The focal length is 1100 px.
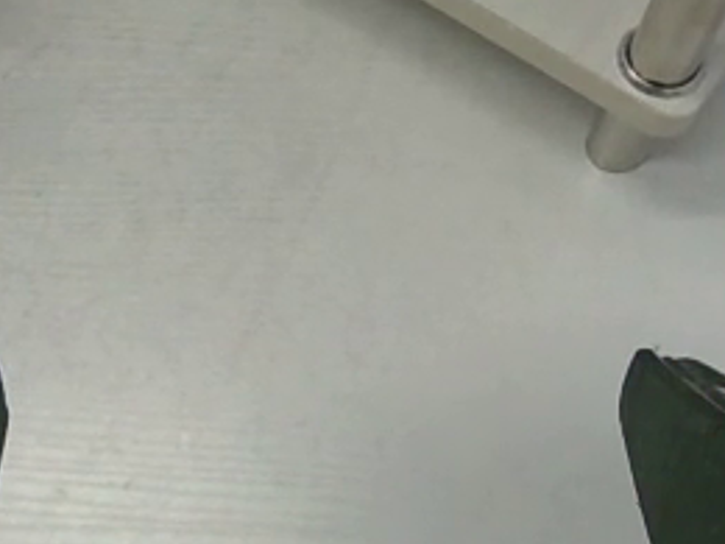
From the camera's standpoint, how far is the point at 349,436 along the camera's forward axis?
40.1 centimetres

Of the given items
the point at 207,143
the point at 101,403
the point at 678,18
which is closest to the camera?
the point at 678,18

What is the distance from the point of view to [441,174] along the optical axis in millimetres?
441

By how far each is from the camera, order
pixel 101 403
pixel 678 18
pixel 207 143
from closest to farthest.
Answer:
1. pixel 678 18
2. pixel 101 403
3. pixel 207 143

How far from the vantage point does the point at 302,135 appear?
445 mm

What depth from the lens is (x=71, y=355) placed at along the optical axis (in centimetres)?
40.8

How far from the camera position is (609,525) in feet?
1.289

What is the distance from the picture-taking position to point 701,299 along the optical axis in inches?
16.73

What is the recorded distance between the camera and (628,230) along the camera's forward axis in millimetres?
435

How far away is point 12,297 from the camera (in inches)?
16.36

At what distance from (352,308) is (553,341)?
0.076 metres

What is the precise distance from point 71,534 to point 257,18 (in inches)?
8.79

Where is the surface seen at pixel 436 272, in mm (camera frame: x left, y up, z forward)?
(-28, 0, 426)

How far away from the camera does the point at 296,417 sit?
40.3cm

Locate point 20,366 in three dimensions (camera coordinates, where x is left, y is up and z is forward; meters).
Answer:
(0.127, -0.035, 0.406)

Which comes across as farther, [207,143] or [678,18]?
[207,143]

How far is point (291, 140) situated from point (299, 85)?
0.026m

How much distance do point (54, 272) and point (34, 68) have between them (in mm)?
94

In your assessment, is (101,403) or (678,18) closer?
(678,18)

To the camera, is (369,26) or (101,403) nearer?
(101,403)

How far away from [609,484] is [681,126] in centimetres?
12.9

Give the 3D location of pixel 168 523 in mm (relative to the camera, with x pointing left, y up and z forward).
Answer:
(68, -88, 388)

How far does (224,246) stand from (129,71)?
0.091m
